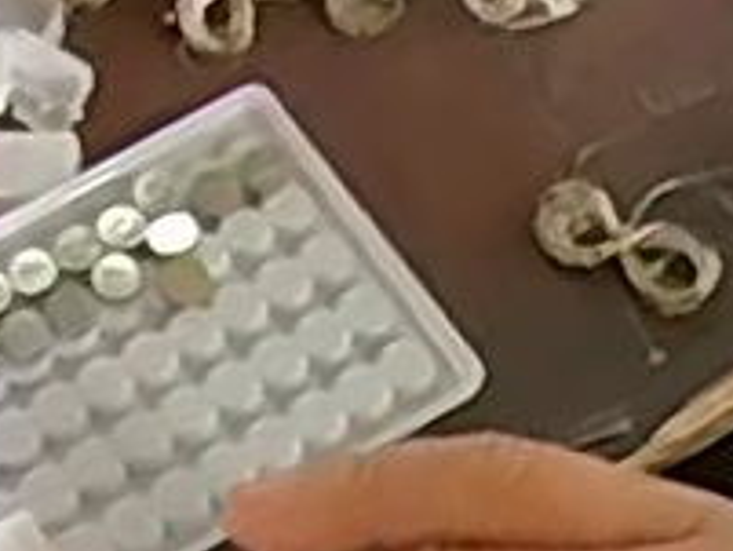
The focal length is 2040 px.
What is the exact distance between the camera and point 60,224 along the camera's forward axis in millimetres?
464

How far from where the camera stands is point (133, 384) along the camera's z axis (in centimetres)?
44.6

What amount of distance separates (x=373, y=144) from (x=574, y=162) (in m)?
0.05

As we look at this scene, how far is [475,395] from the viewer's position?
449mm

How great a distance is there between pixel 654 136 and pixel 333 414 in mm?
107

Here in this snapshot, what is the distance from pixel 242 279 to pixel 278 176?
2.7 centimetres

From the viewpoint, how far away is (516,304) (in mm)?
461

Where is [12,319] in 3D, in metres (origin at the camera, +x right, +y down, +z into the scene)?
(-0.078, 0.010, 0.447)

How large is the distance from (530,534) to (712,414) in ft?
0.64

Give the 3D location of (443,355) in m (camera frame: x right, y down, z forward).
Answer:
(0.017, 0.017, 0.450)

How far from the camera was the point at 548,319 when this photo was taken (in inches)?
18.06

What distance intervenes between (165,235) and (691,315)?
11.9cm

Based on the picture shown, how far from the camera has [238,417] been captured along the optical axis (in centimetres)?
44.2

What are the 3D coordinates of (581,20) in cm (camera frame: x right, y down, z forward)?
(5.2, -6.2, 49.8)

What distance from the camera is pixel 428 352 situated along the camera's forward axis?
17.72 inches

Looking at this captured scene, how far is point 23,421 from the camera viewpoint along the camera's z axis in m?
0.44

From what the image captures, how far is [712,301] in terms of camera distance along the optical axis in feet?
1.53
